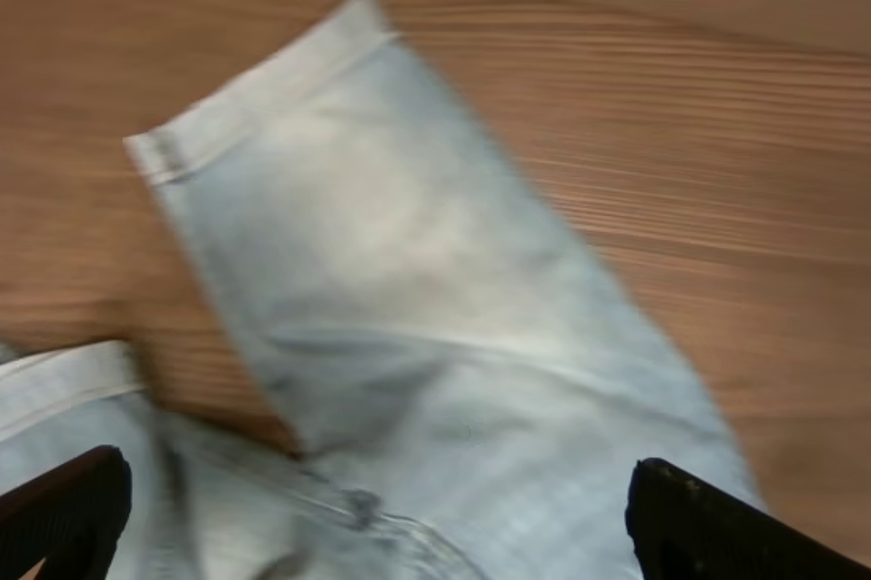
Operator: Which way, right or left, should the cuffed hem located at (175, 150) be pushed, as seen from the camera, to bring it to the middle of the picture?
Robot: right
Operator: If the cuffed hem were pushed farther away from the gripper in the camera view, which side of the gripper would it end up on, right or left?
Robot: left
